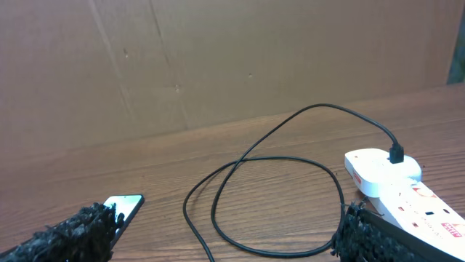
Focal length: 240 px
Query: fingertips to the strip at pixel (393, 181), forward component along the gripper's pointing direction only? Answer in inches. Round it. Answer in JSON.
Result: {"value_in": 6}
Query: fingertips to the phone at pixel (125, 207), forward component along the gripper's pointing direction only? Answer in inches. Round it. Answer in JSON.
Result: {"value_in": 9}
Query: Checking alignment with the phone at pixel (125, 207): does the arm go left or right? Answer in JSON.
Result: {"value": "left"}
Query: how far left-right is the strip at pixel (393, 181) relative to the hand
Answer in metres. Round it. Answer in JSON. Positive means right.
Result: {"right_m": 0.19}
